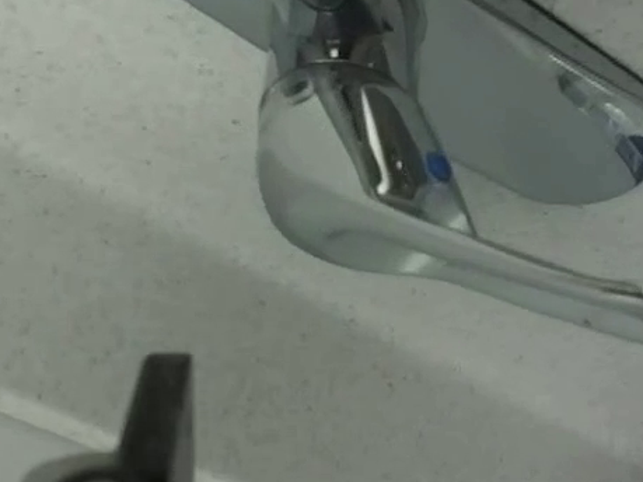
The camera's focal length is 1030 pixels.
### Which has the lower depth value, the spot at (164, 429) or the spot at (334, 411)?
The spot at (164, 429).

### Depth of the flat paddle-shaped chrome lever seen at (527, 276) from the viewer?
8.6in.

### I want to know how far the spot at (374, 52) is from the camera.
10.5in.

